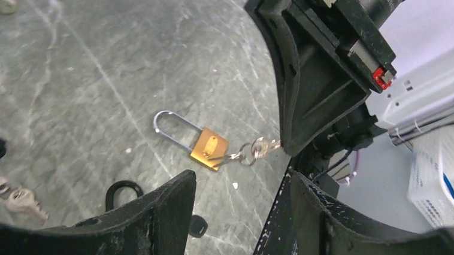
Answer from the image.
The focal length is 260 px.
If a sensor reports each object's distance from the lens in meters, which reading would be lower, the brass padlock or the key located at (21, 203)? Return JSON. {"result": "the key"}
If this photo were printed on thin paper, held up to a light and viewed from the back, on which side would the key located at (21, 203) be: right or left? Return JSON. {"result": "right"}
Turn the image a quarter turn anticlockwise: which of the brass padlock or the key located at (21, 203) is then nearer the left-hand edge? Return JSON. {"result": "the brass padlock"}
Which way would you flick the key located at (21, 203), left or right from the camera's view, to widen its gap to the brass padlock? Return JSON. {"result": "left"}
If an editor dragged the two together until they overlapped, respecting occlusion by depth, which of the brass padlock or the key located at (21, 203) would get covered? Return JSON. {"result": "the brass padlock"}
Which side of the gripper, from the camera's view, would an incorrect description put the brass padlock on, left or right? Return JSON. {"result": "right"}
